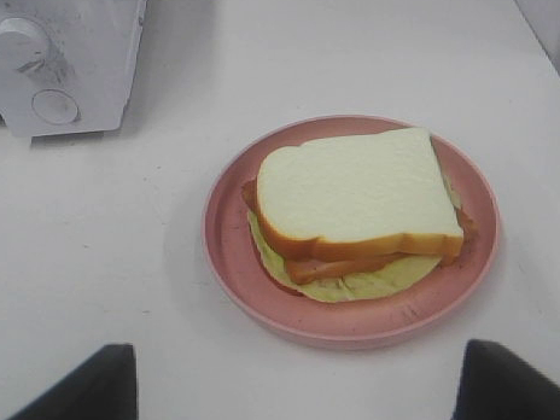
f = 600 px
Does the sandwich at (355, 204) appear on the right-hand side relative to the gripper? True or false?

true

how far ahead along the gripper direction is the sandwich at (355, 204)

Estimated 11.0 in.

